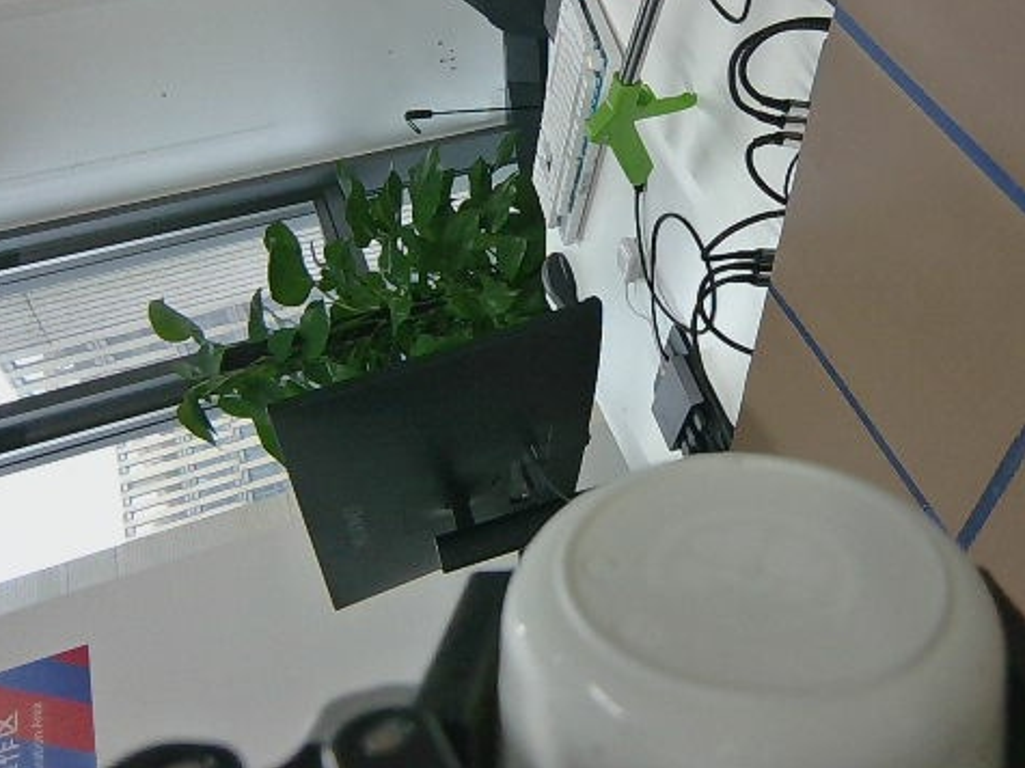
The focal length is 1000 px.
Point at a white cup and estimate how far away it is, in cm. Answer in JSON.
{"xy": [721, 609], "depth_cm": 11.3}
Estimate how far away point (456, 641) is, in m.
0.129
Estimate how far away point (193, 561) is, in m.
2.497
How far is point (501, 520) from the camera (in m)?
1.098
